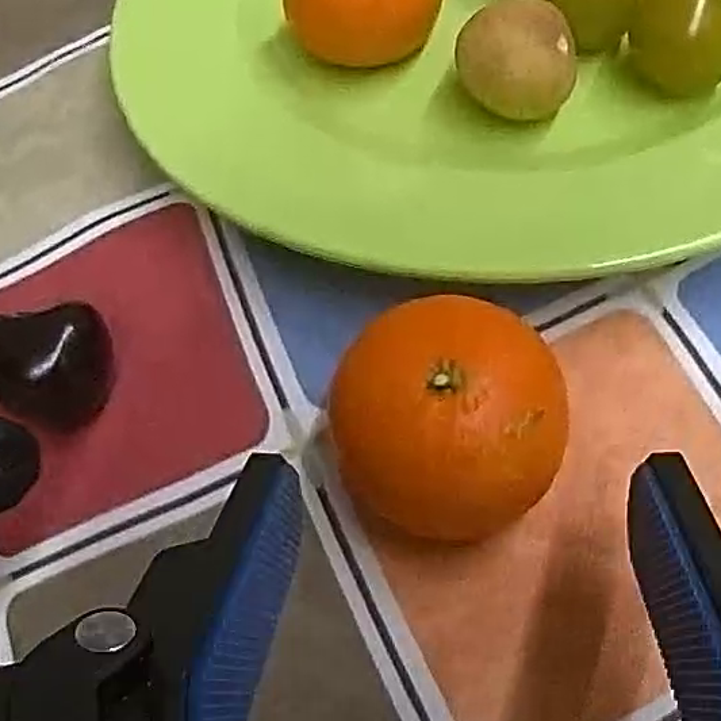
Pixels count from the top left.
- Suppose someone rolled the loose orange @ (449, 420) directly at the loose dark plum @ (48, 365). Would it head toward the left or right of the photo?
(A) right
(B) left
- (B) left
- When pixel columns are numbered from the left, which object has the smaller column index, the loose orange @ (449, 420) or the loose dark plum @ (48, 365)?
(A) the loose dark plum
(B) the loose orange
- (A) the loose dark plum
